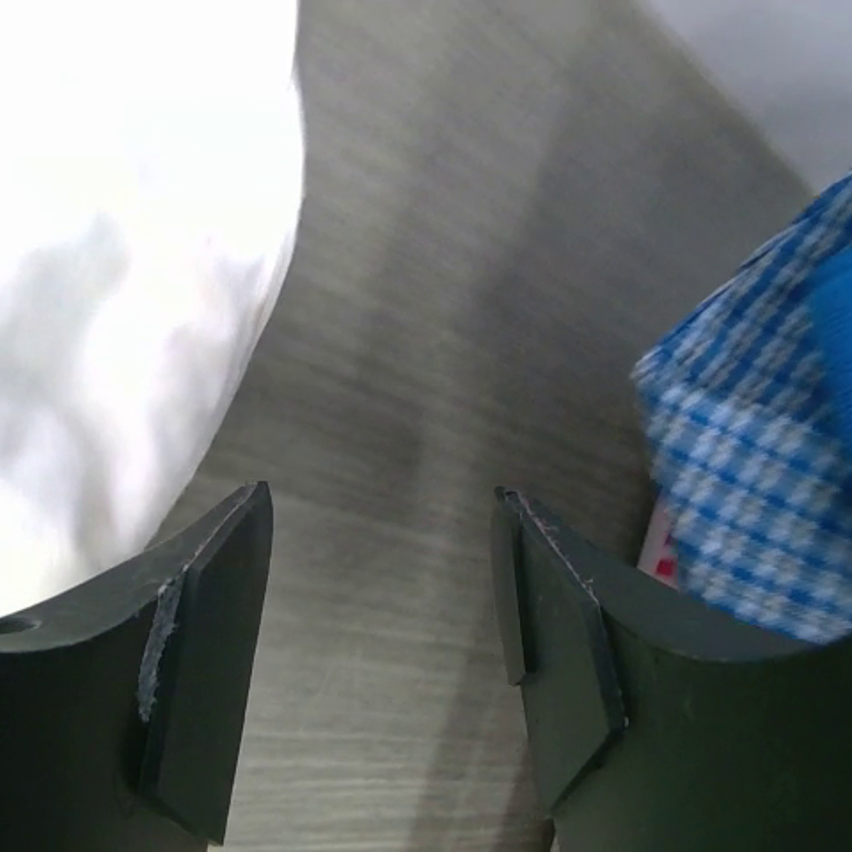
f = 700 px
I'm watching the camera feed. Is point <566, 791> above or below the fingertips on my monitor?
Below.
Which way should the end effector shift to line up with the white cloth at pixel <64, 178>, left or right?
Left.
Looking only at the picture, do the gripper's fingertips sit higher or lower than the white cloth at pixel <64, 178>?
Lower.
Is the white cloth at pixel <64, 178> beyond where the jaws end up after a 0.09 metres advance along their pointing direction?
No.
